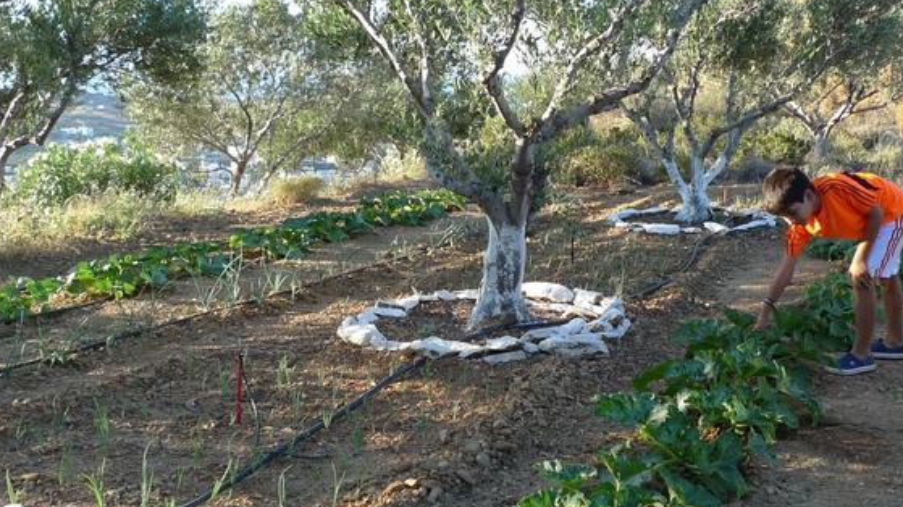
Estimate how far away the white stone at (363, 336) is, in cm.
736.3
